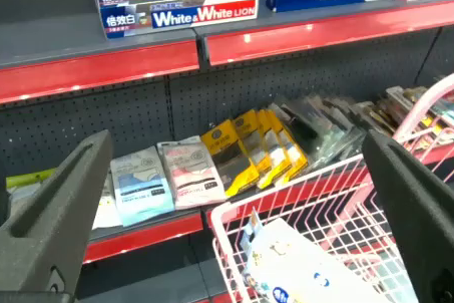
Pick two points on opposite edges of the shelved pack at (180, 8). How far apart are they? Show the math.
Actual size ≈ 22.2 cm
Opposite edges: (100, 17), (256, 0)
Size in the image = √((256 - 100)² + (17 - 0)²) = 157 px
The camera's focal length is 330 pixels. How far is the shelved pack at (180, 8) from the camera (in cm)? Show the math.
Distance = focal length × actual size / size in the image = 330 × 22.2 / 157 = 46.7 cm
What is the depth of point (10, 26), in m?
0.499
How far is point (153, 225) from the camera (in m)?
0.719
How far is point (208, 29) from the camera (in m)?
0.469
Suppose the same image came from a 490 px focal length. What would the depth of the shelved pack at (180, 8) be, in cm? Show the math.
Distance = focal length × actual size / size in the image = 490 × 22.2 / 157 = 69.3 cm
